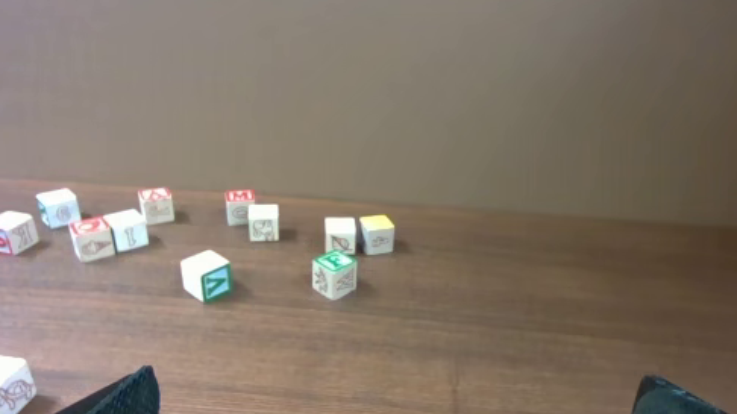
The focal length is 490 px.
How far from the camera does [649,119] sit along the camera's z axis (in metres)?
0.573

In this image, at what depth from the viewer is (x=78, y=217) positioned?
54.4 cm

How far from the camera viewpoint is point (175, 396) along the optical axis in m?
0.330

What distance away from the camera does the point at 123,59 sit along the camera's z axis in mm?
581

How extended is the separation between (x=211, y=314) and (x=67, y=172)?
1.215 ft

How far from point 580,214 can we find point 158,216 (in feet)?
1.683

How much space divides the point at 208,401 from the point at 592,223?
19.53 inches

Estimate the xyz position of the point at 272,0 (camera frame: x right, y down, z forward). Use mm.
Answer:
(-103, -223, 544)

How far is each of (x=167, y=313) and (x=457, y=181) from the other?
0.369m

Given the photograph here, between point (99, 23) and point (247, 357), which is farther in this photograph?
point (99, 23)

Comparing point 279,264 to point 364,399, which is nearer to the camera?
point 364,399

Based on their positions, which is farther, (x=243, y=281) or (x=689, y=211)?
(x=689, y=211)

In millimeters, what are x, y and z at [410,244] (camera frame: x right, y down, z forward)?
(47, 42, 537)

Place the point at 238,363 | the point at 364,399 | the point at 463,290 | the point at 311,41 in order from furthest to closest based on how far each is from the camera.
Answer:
the point at 311,41 → the point at 463,290 → the point at 238,363 → the point at 364,399

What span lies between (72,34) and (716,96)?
745 mm

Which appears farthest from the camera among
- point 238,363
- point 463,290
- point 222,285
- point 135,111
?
point 135,111

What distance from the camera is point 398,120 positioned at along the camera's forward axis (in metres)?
0.592

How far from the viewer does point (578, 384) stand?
353mm

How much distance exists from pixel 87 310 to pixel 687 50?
0.658 metres

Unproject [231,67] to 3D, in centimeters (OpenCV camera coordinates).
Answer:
(-15.6, -16.0, 57.7)

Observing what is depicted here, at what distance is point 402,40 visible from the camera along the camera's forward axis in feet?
1.813

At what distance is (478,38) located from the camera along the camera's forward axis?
54.7cm

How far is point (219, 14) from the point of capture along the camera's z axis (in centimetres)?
55.3
